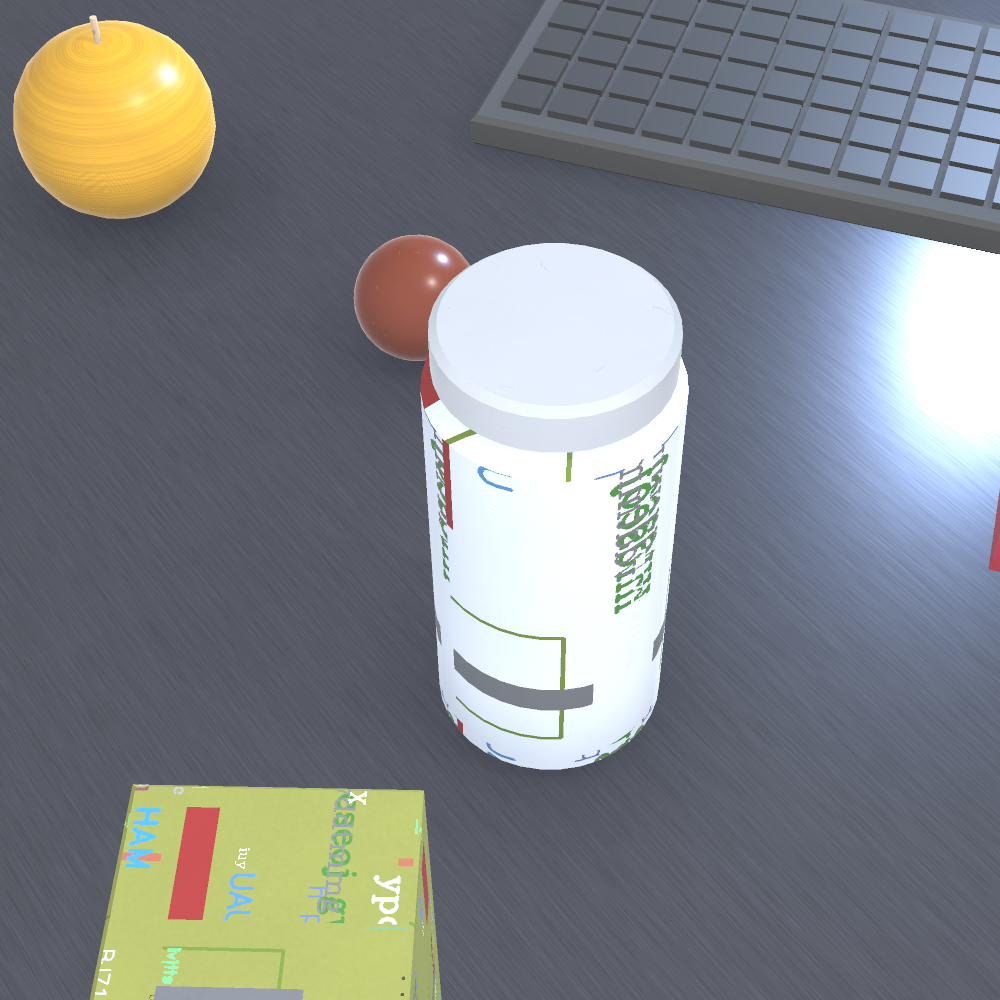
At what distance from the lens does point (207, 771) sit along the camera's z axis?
48.9 cm

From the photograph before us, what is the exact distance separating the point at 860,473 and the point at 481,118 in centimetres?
21.6

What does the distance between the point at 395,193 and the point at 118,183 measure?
0.107 m

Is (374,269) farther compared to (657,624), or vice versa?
(374,269)

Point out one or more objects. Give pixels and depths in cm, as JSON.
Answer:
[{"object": "jar", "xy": [552, 498], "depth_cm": 39.4}]

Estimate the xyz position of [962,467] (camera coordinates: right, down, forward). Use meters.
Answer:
(0.151, -0.011, 0.562)

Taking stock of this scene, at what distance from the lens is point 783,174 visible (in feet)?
2.104

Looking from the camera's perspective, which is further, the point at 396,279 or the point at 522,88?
the point at 522,88

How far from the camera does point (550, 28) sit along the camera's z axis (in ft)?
2.298

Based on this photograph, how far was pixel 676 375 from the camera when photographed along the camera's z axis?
1.299 ft

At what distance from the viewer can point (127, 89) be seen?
0.602 meters

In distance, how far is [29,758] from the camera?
492mm

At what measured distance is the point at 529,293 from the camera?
402 millimetres

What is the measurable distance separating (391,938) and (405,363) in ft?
1.184

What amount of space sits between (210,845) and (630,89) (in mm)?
470

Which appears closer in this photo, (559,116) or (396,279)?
(396,279)

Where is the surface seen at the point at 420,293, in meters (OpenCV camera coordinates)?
(-0.026, -0.068, 0.566)

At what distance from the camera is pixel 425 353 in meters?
0.579
